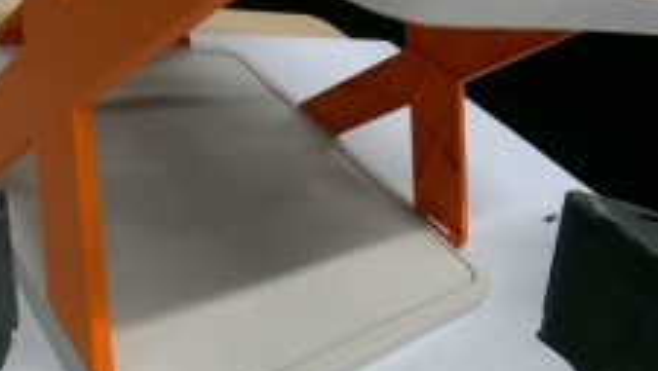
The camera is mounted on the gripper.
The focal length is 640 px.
Query: What is the depth value of the spot at x=460, y=363? Roughly is fine.
Result: I'd estimate 31cm.
Query: Ranking the spot at x=367, y=354 and the spot at x=24, y=124 by distance from the camera, which comes out farther?
Result: I'd go with the spot at x=367, y=354.
Query: depth of the spot at x=302, y=296
Roughly is fine.
Result: Roughly 28cm.
Query: I want to know how far the spot at x=232, y=36 is from the camera. Roughly is fine.
Result: About 52cm.
